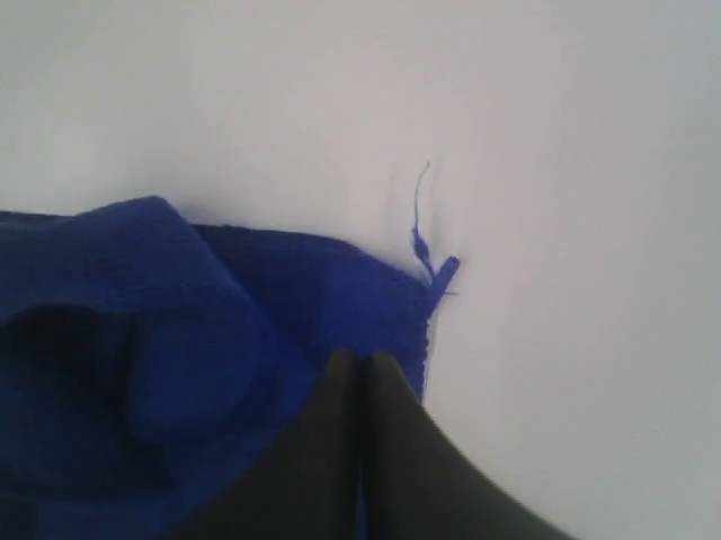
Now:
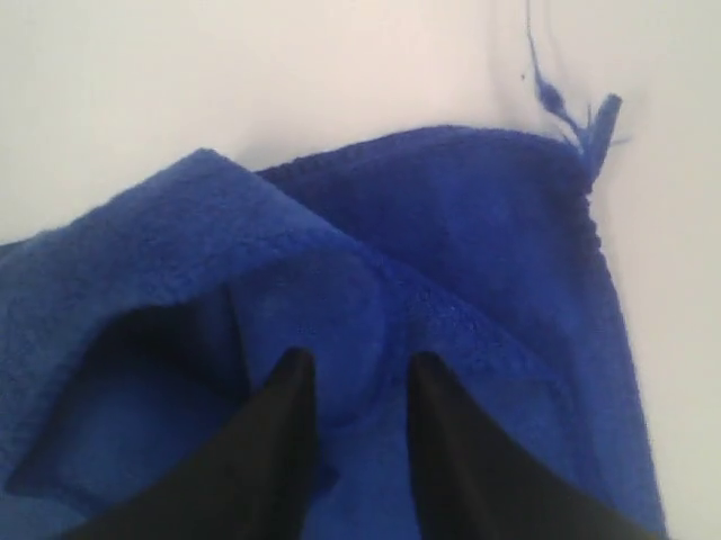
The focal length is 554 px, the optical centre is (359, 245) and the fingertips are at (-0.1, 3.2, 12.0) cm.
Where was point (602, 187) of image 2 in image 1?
[435, 317]
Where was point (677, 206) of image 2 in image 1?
[478, 347]
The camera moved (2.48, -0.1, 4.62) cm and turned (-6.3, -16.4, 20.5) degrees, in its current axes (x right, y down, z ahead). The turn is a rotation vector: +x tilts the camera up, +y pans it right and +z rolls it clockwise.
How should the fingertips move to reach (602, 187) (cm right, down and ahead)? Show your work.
Same point in image 1: (435, 317)
Lens distortion: small, but there's too little parallax to triangulate reliably
Estimated depth ≈ 14.6 cm
Right of the camera = (x - centre x) · depth / focal length = (602 - 359) · 14.6 / 554 = 6.4 cm
Down from the camera = (y - centre y) · depth / focal length = (187 - 245) · 14.6 / 554 = -1.5 cm
From the fingertips = (right, down, depth) - fingertips = (6.4, -1.5, 14.6) - (-0.1, 3.2, 12.0) = (6.5, -4.7, 2.6) cm
Between the fingers? no
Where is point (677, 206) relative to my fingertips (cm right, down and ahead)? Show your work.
Same point in image 1: (478, 347)
Lens distortion: small
Without the rotation = (478, 347) rotated by (6.3, 16.4, -20.5) degrees = (676, 211)
Parallax in y = 211 - 206 = 5 px, too small to triangulate
Estimated depth ≈ 14.2 cm
Right of the camera = (x - centre x) · depth / focal length = (677 - 359) · 14.2 / 554 = 8.2 cm
Down from the camera = (y - centre y) · depth / focal length = (206 - 245) · 14.2 / 554 = -1.0 cm
From the fingertips = (right, down, depth) - fingertips = (8.2, -1.0, 14.2) - (-0.1, 3.2, 12.0) = (8.3, -4.2, 2.2) cm
Between the fingers? no
